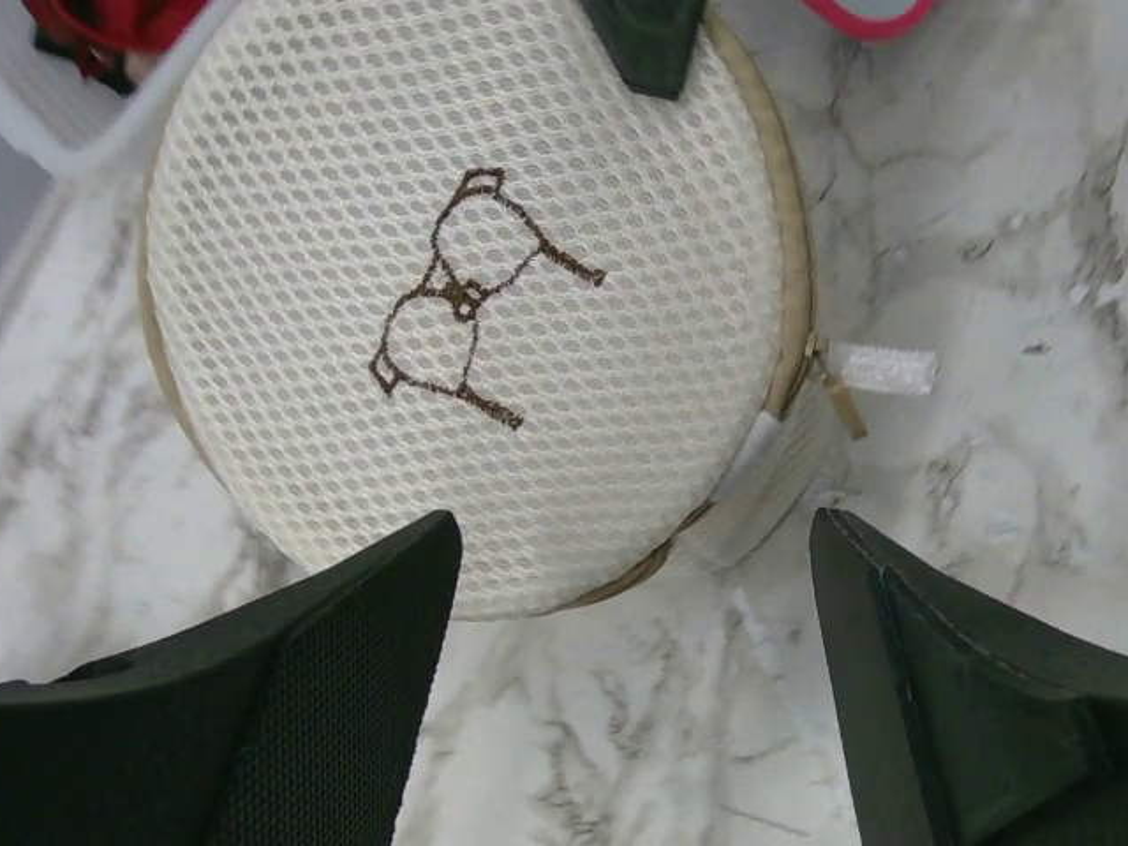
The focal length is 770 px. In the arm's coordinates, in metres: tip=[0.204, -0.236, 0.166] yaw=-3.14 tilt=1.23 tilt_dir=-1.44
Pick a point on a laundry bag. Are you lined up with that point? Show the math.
Laundry bag: at (480, 281)
Going straight down, the gripper lands at: (786, 606)
Error right in the picture ≈ -0.036 m
Error up in the picture ≈ 0.057 m
Picture right, in the arm's axes = (cos(yaw), sin(yaw)) = (cos(-3.14), sin(-3.14)) = (-1.000, -0.002)
Picture up, in the arm's axes = (-sin(yaw), cos(yaw)) = (0.002, -1.000)
Move = error right × picture right + error up × picture up = -0.036 × (-1.000, -0.002) + 0.057 × (0.002, -1.000) = (0.036, -0.057) m
Goal = tip + move = (0.204, -0.236) + (0.036, -0.057) = (0.240, -0.293) m
Distance to move = √(0.036² + (-0.057)²) = 0.067 m
Lined up (within 0.02 m)? 0.067 ≥ 0.02, so no
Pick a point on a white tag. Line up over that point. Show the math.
White tag: at (875, 369)
Going straight down, the gripper lands at: (786, 606)
Error right in the picture ≈ 0.046 m
Error up in the picture ≈ 0.038 m
Picture right, in the arm's axes = (cos(yaw), sin(yaw)) = (cos(-3.14), sin(-3.14)) = (-1.000, -0.002)
Picture up, in the arm's axes = (-sin(yaw), cos(yaw)) = (0.002, -1.000)
Move = error right × picture right + error up × picture up = 0.046 × (-1.000, -0.002) + 0.038 × (0.002, -1.000) = (-0.046, -0.038) m
Goal = tip + move = (0.204, -0.236) + (-0.046, -0.038) = (0.158, -0.274) m
Distance to move = √((-0.046)² + (-0.038)²) = 0.060 m
Lined up before the move (within 0.02 m)? 0.060 ≥ 0.02, so no
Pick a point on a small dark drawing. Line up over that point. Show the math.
Small dark drawing: at (480, 210)
Going straight down, the gripper lands at: (786, 606)
Error right in the picture ≈ -0.033 m
Error up in the picture ≈ 0.071 m
Picture right, in the arm's axes = (cos(yaw), sin(yaw)) = (cos(-3.14), sin(-3.14)) = (-1.000, -0.002)
Picture up, in the arm's axes = (-sin(yaw), cos(yaw)) = (0.002, -1.000)
Move = error right × picture right + error up × picture up = -0.033 × (-1.000, -0.002) + 0.071 × (0.002, -1.000) = (0.033, -0.071) m
Goal = tip + move = (0.204, -0.236) + (0.033, -0.071) = (0.237, -0.307) m
Distance to move = √(0.033² + (-0.071)²) = 0.078 m
Lined up before the move (within 0.02 m)? 0.078 ≥ 0.02, so no
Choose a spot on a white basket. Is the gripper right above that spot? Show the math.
White basket: at (117, 124)
Going straight down, the gripper lands at: (786, 606)
Error right in the picture ≈ -0.264 m
Error up in the picture ≈ 0.205 m
Picture right, in the arm's axes = (cos(yaw), sin(yaw)) = (cos(-3.14), sin(-3.14)) = (-1.000, -0.002)
Picture up, in the arm's axes = (-sin(yaw), cos(yaw)) = (0.002, -1.000)
Move = error right × picture right + error up × picture up = -0.264 × (-1.000, -0.002) + 0.205 × (0.002, -1.000) = (0.264, -0.204) m
Goal = tip + move = (0.204, -0.236) + (0.264, -0.204) = (0.468, -0.440) m
Distance to move = √(0.264² + (-0.204)²) = 0.334 m
Lined up (within 0.02 m)? 0.334 ≥ 0.02, so no
